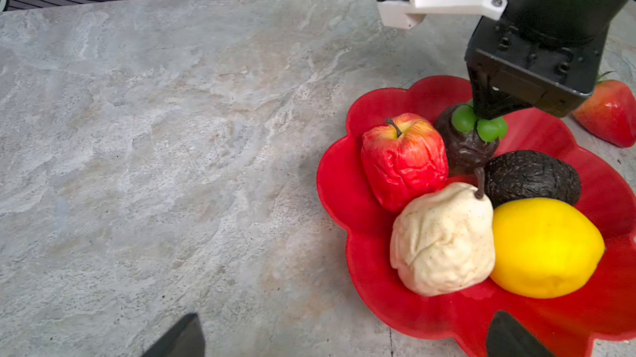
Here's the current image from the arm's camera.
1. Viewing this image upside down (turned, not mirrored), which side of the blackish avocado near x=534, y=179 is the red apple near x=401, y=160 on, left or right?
right
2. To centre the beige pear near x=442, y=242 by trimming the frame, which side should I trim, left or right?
left
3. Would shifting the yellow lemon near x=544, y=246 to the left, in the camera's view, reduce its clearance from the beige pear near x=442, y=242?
yes
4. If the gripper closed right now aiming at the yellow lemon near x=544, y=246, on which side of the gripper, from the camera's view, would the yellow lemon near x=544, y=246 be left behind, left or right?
right
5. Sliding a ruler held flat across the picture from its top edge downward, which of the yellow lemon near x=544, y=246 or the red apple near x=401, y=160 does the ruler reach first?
the red apple
